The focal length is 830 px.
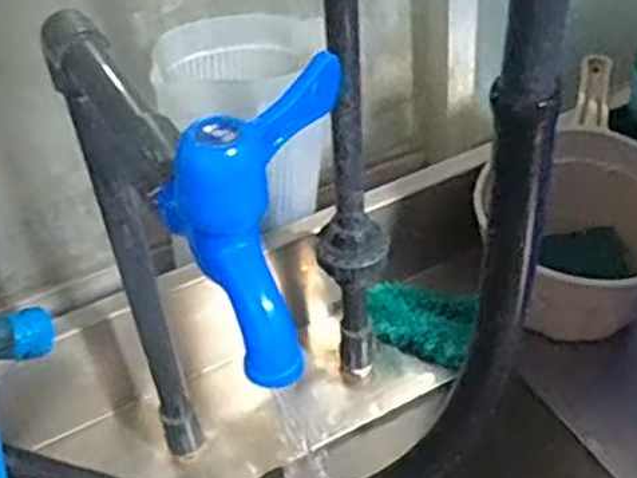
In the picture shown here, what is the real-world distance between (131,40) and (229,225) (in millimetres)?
438

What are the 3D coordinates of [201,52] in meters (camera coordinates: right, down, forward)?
(-0.095, -0.151, 0.679)

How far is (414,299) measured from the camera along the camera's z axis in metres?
0.688

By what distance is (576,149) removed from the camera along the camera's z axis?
71.6 cm

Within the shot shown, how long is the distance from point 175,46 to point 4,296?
0.877 ft

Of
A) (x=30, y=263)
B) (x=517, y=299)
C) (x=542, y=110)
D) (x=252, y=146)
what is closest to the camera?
(x=252, y=146)

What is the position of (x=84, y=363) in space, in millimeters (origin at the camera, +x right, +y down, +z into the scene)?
(-178, 95, 643)

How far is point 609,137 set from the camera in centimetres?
69.8

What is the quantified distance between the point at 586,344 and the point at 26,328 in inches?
16.58

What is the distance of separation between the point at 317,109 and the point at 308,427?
16.24 inches

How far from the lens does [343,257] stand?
22.72 inches

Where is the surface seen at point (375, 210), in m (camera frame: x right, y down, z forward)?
(0.047, -0.023, 0.686)

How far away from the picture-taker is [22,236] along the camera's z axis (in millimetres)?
711

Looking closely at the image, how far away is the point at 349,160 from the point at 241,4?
8.14 inches

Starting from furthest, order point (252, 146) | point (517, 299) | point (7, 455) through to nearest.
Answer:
point (7, 455) → point (517, 299) → point (252, 146)

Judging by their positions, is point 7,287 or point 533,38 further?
point 7,287

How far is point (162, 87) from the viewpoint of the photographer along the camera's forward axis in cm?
60.1

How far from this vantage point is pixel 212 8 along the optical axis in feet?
2.182

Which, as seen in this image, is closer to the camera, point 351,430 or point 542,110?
point 542,110

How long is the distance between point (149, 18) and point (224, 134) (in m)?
0.439

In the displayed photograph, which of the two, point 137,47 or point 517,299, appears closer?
point 517,299

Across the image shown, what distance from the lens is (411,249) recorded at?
2.353 feet

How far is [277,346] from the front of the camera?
0.274m
